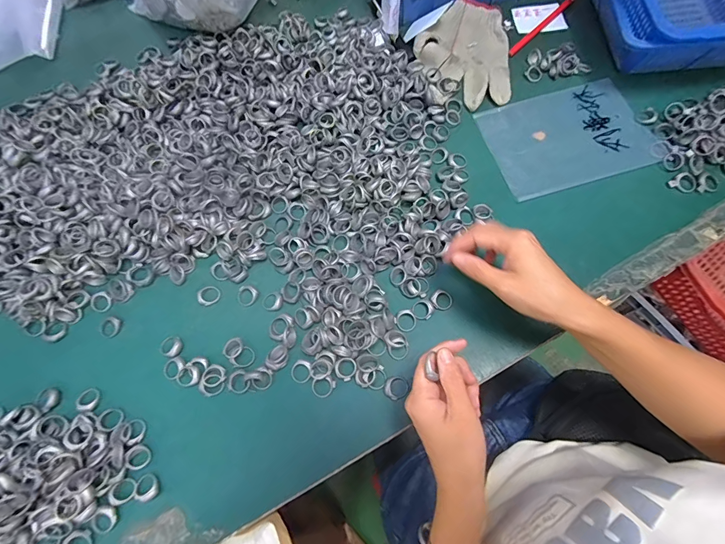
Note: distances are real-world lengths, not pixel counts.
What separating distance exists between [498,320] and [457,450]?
0.160m

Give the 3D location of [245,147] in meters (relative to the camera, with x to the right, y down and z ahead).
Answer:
(-0.147, -0.157, 0.492)

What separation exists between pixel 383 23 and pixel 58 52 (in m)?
0.510

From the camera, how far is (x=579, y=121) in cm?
49.1

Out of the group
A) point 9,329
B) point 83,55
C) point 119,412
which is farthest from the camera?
point 83,55

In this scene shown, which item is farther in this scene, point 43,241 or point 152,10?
point 152,10

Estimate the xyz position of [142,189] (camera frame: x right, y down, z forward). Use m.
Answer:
(-0.258, -0.098, 0.466)

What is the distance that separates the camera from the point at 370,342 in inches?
15.30

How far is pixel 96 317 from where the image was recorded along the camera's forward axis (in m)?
0.449

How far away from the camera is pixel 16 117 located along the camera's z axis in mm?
563

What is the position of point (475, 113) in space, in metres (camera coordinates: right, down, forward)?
(0.155, -0.216, 0.507)

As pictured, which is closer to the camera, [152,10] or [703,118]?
[703,118]

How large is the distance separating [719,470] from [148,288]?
1.750ft

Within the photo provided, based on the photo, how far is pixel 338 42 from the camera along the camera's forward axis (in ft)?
1.886

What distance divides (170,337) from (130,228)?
13.9cm

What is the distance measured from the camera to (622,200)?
445 mm

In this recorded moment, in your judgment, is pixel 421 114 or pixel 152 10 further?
pixel 152 10

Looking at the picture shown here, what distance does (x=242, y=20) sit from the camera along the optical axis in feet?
1.848

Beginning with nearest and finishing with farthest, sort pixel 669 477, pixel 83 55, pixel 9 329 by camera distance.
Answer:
1. pixel 669 477
2. pixel 9 329
3. pixel 83 55

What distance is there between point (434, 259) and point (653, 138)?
13.00 inches

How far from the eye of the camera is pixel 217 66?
0.556m

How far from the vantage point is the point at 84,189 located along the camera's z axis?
0.467m

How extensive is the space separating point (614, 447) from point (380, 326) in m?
0.289
